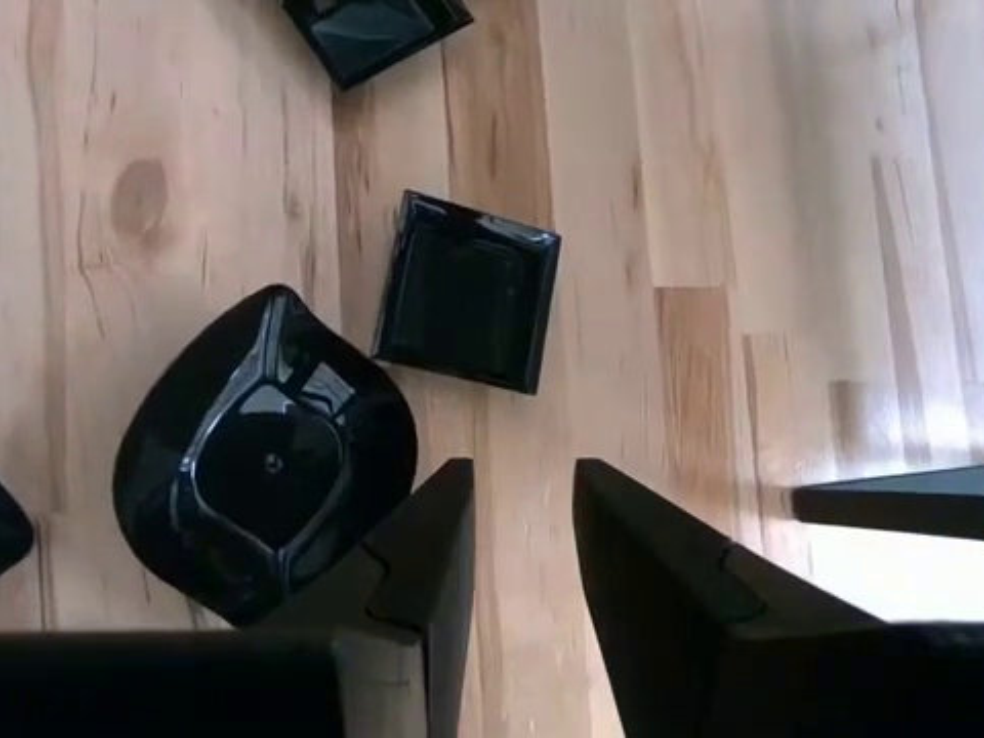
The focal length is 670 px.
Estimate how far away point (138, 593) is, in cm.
21.0
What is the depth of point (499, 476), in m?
0.251
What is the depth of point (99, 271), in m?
0.215
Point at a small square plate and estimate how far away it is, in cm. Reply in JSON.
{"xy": [472, 273], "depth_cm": 24.3}
